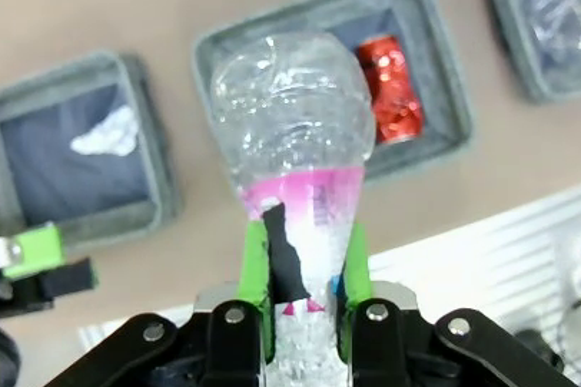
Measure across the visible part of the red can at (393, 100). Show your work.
Real span ≈ 11.9 cm
Opposite edges: (379, 38), (402, 139)
Span in pixels = sqrt((402 - 379)^2 + (139 - 38)^2) = 104 px
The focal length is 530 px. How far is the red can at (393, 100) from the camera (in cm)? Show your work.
Distance from the camera = focal length * real span / span in pixels = 530 * 11.9 / 104 = 60.6 cm
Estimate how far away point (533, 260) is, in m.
0.763
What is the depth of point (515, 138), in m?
0.625
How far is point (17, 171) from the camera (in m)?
0.705
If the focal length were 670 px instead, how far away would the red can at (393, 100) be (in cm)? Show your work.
Distance from the camera = focal length * real span / span in pixels = 670 * 11.9 / 104 = 76.7 cm
